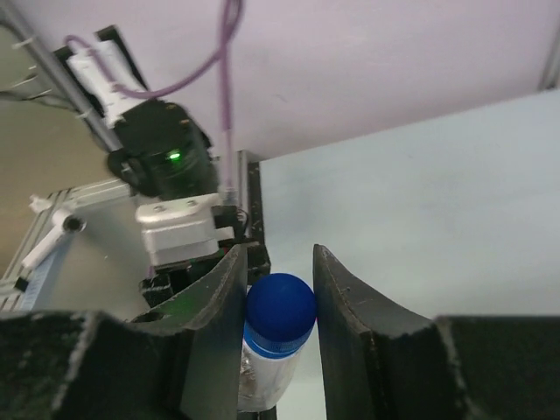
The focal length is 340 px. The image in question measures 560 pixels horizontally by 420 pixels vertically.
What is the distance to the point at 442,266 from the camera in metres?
0.551

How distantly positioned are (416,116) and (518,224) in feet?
1.267

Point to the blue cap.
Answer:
(280, 307)

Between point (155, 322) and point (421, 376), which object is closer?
point (421, 376)

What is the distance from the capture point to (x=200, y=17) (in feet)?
2.112

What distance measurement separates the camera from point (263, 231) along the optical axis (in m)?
0.690

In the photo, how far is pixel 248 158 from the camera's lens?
34.92 inches

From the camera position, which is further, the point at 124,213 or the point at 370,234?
the point at 124,213

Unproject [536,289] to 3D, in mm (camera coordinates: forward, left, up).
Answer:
(492, -368, -112)

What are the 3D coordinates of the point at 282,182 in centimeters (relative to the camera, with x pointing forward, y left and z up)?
(77.3, 0.4, 6.7)

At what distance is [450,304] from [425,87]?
519mm

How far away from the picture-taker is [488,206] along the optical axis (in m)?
0.602

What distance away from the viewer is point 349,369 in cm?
7.0

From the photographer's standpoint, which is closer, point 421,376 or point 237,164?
point 421,376

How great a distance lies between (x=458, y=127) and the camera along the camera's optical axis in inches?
29.54

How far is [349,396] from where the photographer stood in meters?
0.074

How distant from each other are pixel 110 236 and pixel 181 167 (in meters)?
0.625

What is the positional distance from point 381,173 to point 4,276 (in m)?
0.870
